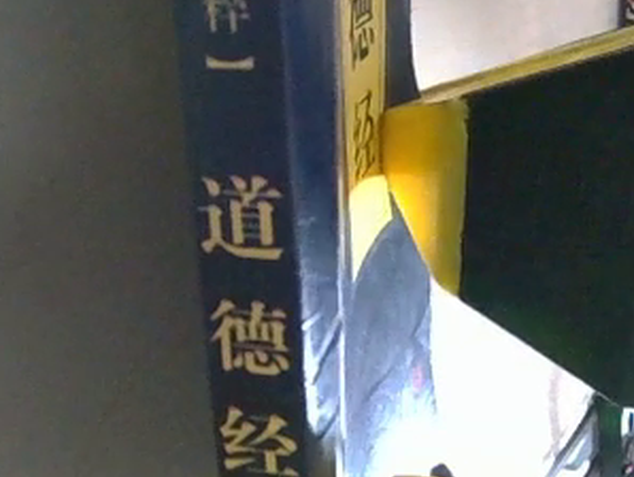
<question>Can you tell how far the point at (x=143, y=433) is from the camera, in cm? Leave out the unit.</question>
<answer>14.6</answer>
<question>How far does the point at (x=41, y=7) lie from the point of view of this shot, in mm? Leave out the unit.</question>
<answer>114</answer>
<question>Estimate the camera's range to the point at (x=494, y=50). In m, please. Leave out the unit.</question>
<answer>0.216</answer>
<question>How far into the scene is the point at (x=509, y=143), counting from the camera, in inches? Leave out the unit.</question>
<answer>5.1</answer>
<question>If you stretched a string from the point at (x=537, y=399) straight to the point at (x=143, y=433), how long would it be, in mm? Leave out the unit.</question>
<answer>176</answer>
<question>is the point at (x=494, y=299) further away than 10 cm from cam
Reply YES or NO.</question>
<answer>YES</answer>
